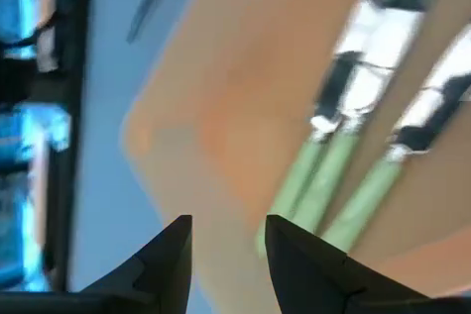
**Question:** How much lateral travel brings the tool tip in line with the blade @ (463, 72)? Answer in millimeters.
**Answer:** 116 mm right

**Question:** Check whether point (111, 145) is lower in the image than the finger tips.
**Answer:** no

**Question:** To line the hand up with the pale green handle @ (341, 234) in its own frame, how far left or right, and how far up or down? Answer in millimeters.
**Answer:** 78 mm right, 48 mm down

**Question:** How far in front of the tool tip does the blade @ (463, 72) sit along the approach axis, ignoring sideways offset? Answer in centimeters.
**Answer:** 6.2 cm

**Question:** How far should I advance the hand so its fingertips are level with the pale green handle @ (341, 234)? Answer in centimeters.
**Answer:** 7.6 cm

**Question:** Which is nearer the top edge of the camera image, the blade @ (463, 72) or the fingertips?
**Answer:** the blade @ (463, 72)

